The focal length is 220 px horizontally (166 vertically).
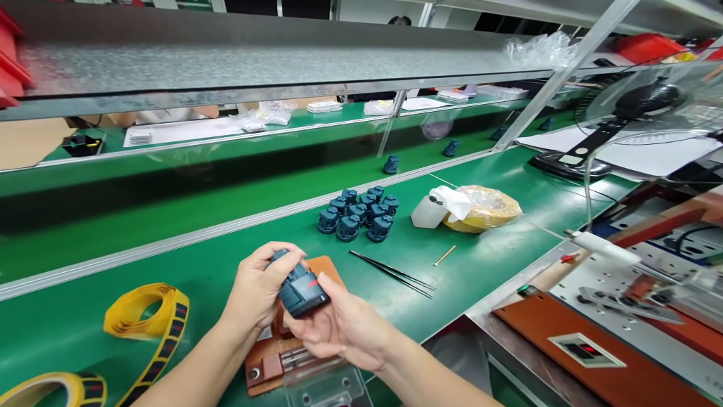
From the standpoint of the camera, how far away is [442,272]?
510 mm

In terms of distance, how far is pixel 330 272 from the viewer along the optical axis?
0.432m

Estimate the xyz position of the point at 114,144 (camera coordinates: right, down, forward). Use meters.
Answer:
(-1.018, -0.321, 0.710)

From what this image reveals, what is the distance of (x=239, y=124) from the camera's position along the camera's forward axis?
0.977 meters

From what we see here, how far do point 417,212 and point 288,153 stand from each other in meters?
1.037

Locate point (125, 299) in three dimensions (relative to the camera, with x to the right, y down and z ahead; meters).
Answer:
(-0.360, 0.199, 0.288)

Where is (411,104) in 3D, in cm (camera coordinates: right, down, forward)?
(32.2, -86.9, 150.8)

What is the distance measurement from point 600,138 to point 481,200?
2.085ft

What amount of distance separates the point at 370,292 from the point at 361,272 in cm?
4.6

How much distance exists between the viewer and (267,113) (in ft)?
3.512

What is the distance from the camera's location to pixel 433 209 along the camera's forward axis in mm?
555

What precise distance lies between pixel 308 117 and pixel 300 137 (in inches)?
6.96

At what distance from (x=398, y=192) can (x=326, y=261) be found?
0.361 meters

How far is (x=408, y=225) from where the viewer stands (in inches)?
23.91

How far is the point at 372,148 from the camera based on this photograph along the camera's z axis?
2144 mm

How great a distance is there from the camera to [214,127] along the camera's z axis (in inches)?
39.31

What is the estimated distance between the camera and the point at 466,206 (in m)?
0.498
